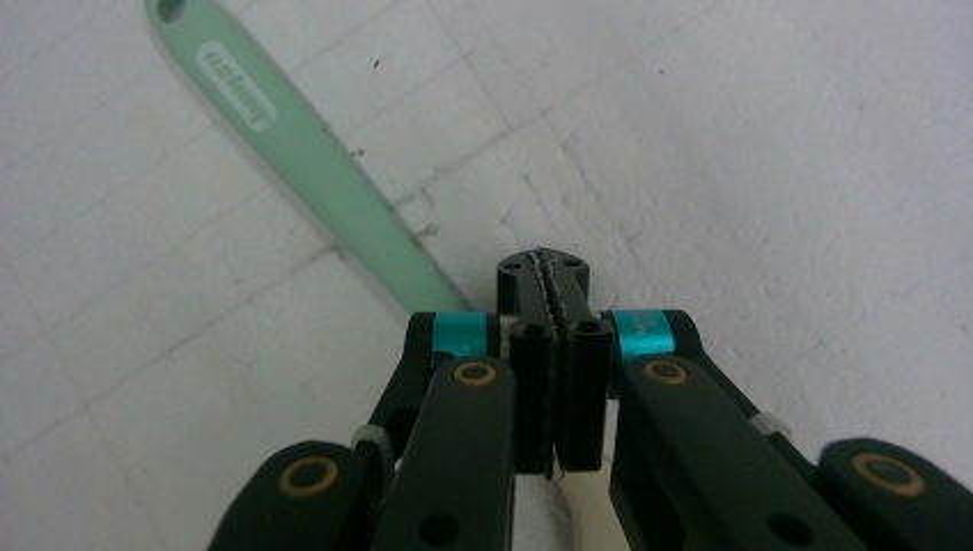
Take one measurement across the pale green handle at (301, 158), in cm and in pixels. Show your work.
True size ~ 1.6 cm
Opposite edges: (280, 177), (330, 133)
Apparent size = sqrt((330 - 280)**2 + (177 - 133)**2) = 67 px
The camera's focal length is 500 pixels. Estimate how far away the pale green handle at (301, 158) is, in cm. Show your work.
Distance from the camera = focal length * true size / apparent size = 500 * 1.6 / 67 = 11.9 cm
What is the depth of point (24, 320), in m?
0.121
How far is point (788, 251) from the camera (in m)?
0.107
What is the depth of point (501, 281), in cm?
8.9
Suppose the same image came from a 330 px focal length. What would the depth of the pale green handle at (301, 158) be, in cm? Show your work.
Distance from the camera = focal length * true size / apparent size = 330 * 1.6 / 67 = 7.9 cm
